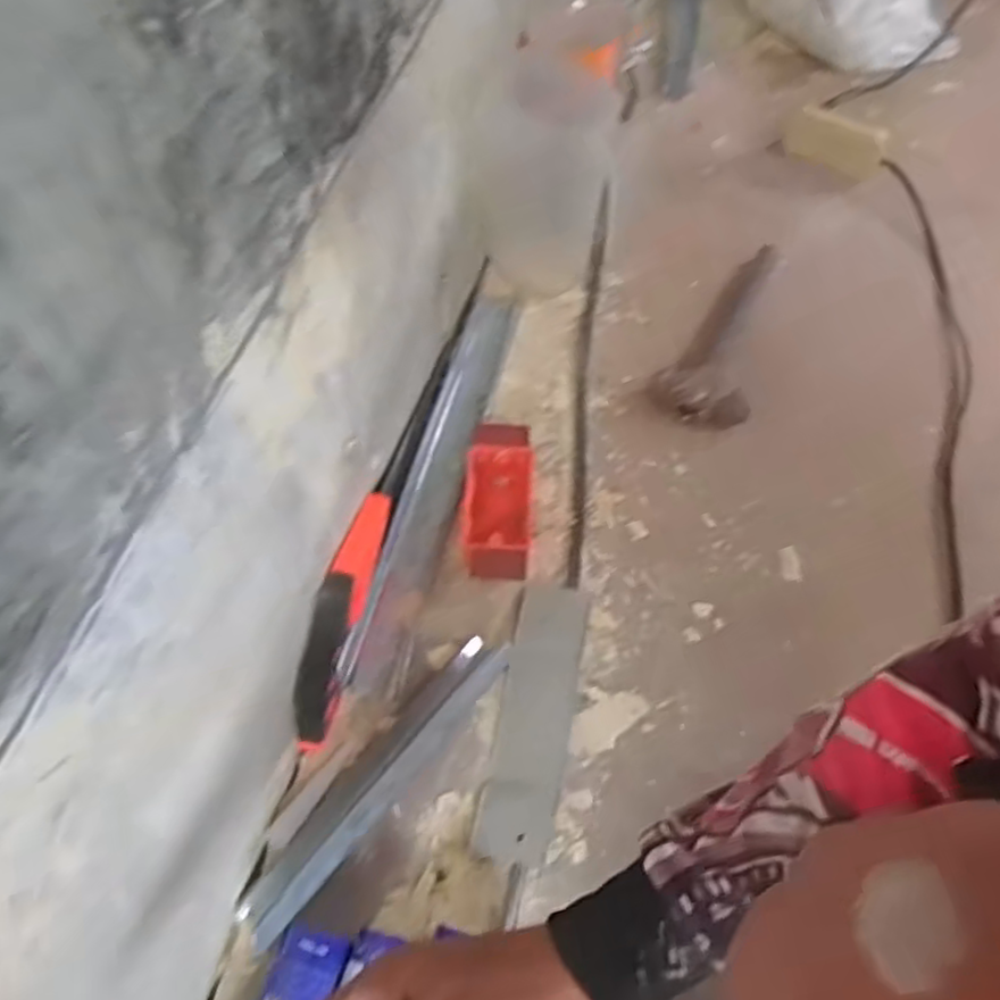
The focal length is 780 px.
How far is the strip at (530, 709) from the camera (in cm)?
60.2
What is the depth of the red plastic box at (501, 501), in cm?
68.1
